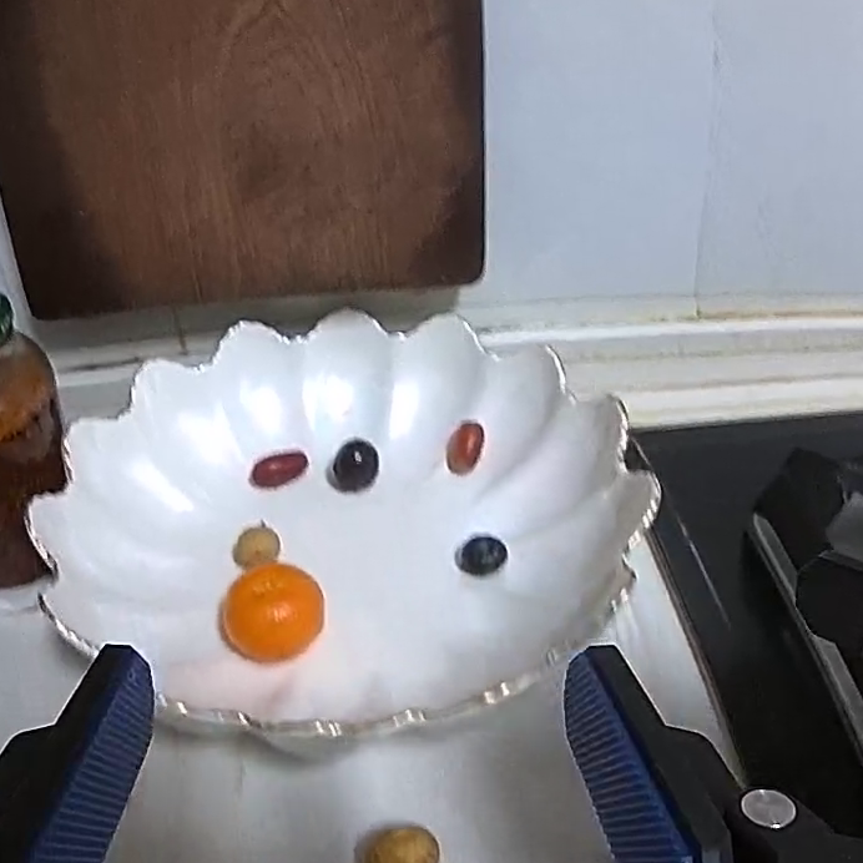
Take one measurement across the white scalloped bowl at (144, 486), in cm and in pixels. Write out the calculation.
Physical size ≈ 27.1 cm
Opposite edges: (53, 574), (650, 472)
Size in pixels = √((650 - 53)² + (574 - 472)²) = 606 px
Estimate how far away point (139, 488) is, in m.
0.399
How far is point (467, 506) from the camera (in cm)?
40.8
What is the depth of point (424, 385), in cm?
45.0
